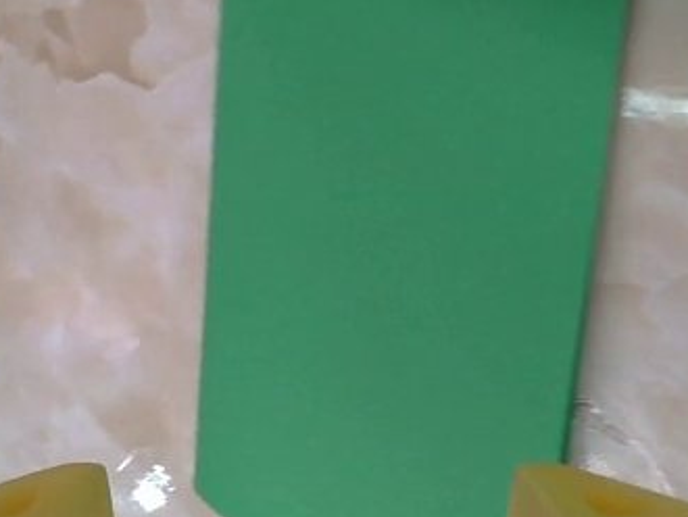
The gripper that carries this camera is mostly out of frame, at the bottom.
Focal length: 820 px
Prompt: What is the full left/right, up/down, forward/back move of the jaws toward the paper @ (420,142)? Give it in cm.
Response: Right 2.6 cm / up 0.1 cm / forward 10.5 cm.

